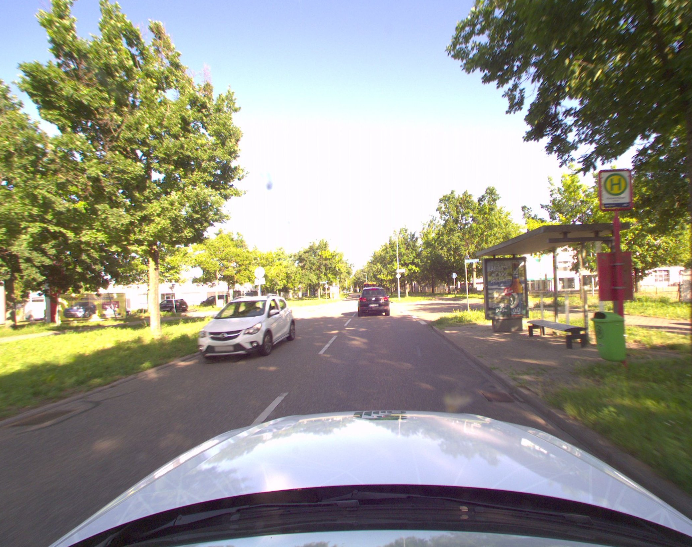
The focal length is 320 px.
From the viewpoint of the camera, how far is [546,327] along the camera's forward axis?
25.3 ft

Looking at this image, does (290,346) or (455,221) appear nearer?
(290,346)

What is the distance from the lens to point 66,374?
6.80m

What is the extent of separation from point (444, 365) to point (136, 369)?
6648 millimetres

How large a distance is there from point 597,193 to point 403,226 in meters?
38.9

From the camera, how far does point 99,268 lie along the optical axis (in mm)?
19138

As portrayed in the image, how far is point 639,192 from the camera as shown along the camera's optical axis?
6.15 meters

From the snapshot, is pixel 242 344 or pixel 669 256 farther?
pixel 669 256

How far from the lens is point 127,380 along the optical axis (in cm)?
674

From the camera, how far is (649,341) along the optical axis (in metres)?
6.10

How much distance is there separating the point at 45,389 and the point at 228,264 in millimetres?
33551

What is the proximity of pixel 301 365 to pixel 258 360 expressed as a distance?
1502 millimetres

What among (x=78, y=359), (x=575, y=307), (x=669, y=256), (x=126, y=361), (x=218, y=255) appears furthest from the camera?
(x=218, y=255)

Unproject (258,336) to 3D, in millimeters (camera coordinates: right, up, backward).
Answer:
(-2199, -1623, -8446)

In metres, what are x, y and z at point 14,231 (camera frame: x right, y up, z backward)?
(-9.53, 1.17, -10.37)

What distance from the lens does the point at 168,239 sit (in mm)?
11743

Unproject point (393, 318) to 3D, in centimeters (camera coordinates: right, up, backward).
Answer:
(256, -231, -1652)

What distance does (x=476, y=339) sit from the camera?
850 centimetres

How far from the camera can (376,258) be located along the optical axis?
57.2 m

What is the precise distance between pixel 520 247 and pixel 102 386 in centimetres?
944

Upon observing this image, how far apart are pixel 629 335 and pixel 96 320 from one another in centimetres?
2729

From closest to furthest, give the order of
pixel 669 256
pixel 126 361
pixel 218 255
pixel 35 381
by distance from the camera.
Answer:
pixel 35 381
pixel 126 361
pixel 669 256
pixel 218 255

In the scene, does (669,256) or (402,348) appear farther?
(669,256)
